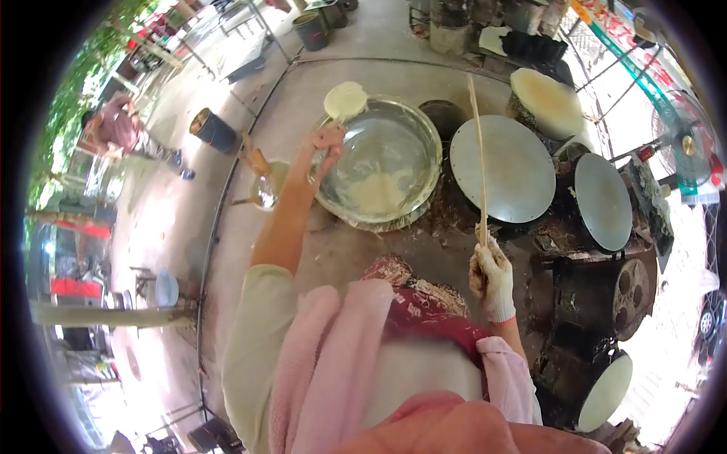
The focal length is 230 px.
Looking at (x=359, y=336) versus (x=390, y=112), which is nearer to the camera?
(x=359, y=336)

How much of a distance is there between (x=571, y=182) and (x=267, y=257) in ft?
3.17

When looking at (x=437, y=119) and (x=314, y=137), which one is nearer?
(x=314, y=137)

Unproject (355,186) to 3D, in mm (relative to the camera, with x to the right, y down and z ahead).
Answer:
(-105, -226, 942)

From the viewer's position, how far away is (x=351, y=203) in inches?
36.78

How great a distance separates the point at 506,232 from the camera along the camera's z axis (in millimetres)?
1040

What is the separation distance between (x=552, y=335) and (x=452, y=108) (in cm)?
139.4

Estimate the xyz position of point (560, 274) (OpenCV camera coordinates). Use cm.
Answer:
(98.9, 17.9, 100.0)

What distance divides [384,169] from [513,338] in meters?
0.80

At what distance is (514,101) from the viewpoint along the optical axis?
77.2 cm

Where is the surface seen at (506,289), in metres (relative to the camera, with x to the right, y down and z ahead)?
(0.221, 0.084, 0.363)

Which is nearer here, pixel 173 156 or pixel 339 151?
pixel 339 151

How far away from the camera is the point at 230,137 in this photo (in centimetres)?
170.2

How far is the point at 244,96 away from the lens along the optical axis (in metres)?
1.79

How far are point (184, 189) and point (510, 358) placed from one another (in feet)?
8.68

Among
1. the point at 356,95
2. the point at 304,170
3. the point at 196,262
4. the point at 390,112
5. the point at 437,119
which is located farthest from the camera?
the point at 196,262

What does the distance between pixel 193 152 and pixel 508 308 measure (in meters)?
2.90

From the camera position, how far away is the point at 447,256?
1.44 meters

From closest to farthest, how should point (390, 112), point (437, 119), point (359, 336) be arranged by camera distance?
point (359, 336) < point (390, 112) < point (437, 119)

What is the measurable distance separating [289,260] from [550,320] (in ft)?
4.57

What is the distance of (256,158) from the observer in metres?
0.94

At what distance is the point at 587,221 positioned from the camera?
0.58m

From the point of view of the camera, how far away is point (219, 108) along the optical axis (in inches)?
69.26
